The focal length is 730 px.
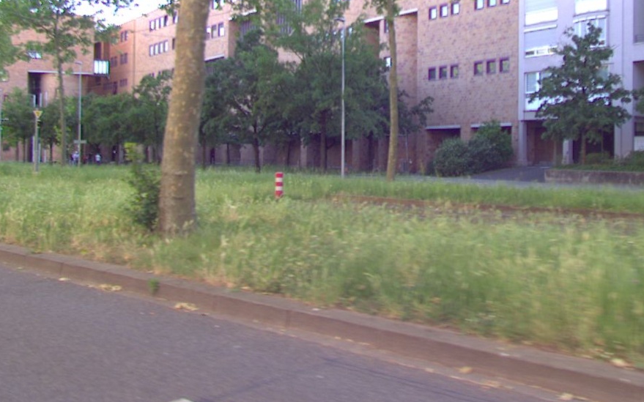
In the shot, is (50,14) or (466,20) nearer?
(50,14)

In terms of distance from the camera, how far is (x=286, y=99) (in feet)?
141

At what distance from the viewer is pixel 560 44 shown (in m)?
43.0

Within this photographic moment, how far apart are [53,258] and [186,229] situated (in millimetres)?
1825

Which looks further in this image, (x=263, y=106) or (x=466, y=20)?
(x=466, y=20)

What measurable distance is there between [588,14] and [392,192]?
88.4 ft

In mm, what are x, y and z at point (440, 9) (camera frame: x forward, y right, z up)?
(51954, 8681, 13555)

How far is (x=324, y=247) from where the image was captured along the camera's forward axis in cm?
837

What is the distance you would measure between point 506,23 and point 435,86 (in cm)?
776

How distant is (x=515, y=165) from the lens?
4636 cm

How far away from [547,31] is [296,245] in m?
39.3

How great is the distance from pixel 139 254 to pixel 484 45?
4296 cm

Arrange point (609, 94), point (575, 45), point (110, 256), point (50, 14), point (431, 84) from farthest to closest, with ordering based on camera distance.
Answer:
point (431, 84) → point (609, 94) → point (50, 14) → point (575, 45) → point (110, 256)

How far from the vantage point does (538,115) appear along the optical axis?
44.8m

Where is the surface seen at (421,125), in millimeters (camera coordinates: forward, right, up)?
(49158, 6837, 5015)

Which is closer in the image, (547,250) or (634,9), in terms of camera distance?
(547,250)

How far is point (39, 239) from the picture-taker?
35.1 ft

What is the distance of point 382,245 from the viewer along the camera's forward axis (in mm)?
7963

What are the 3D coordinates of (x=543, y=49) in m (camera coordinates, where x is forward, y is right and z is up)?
(44.25, 13.85, 9.18)

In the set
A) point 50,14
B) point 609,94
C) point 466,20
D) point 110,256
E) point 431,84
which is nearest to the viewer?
point 110,256

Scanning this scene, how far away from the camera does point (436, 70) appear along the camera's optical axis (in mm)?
52411

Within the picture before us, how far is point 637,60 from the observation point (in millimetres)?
38808

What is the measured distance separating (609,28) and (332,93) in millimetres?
16171
